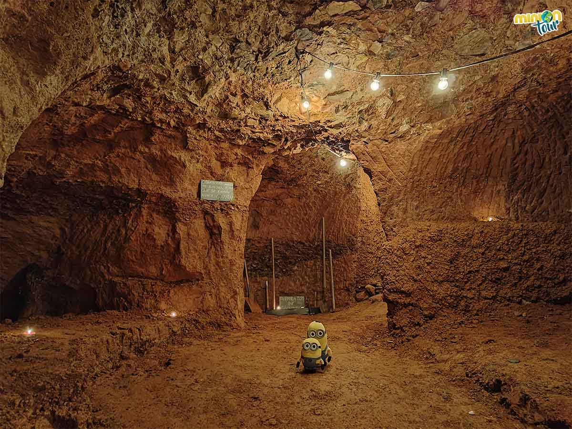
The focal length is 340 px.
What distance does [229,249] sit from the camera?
529 cm

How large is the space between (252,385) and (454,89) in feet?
13.0

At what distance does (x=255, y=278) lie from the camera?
7.85m

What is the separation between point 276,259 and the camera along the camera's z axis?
314 inches

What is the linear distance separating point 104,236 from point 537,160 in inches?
220

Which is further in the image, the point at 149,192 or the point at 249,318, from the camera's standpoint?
the point at 249,318

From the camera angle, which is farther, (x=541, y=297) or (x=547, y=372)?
(x=541, y=297)

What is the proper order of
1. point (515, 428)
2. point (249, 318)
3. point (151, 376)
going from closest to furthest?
point (515, 428), point (151, 376), point (249, 318)

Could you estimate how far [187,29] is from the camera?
3.74 metres

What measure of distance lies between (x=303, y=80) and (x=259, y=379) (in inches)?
140

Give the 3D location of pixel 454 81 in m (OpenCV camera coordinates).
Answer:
(2.01, -1.59, 4.04)

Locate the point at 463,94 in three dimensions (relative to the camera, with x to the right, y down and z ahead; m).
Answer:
(2.11, -1.43, 4.04)

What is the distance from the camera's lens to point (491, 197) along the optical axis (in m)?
4.09

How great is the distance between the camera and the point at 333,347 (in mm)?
4266

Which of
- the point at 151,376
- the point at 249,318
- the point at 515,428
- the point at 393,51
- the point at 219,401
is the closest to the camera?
the point at 515,428

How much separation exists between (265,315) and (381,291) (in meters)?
2.53

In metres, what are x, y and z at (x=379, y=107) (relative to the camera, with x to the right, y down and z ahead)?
(1.27, -1.46, 4.64)

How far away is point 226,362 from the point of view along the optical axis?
3650 millimetres

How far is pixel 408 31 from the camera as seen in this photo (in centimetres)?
389

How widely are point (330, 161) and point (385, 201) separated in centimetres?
332

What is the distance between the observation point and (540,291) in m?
3.49

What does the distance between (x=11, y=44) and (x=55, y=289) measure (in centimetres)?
363
